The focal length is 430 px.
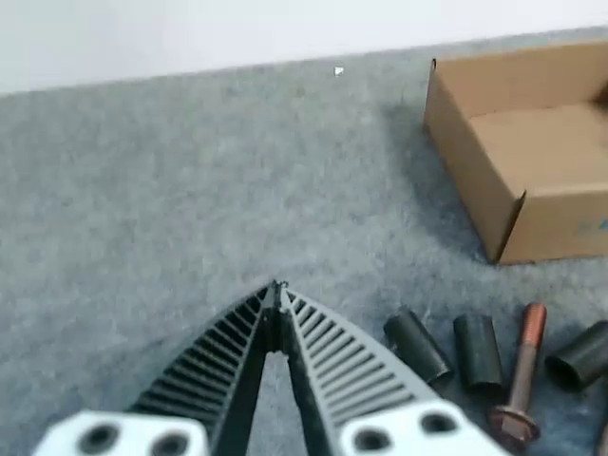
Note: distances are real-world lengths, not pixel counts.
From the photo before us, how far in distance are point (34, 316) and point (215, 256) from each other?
0.338 feet

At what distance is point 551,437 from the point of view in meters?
0.174

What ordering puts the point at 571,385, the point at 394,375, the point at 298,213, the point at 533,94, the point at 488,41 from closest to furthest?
the point at 394,375 < the point at 571,385 < the point at 298,213 < the point at 533,94 < the point at 488,41

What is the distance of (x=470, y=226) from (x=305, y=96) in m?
0.198

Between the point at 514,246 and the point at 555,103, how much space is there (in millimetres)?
173

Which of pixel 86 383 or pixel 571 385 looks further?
pixel 86 383

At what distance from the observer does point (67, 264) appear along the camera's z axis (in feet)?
0.865

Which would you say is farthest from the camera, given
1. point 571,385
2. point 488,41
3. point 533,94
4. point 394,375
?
point 488,41

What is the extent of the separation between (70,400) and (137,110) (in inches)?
10.52

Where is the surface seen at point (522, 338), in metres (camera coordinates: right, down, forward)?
(0.102, 0.051, 0.201)

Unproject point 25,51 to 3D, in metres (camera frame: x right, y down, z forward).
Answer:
(-0.268, -0.170, 0.411)

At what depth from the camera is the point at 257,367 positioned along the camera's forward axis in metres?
0.112

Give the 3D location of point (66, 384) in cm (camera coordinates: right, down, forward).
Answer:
(-11.5, 7.6, 20.9)

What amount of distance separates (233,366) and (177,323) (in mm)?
140

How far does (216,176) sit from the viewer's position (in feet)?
1.026

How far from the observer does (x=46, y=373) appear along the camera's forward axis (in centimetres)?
21.4

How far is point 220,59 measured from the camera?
1.408 feet

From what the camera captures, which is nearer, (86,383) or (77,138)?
(86,383)

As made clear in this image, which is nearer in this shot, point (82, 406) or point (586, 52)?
point (82, 406)

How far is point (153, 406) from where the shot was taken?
0.269ft

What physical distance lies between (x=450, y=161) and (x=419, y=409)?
0.235m

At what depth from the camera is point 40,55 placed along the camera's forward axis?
0.414 metres

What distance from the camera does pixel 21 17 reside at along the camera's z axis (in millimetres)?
389
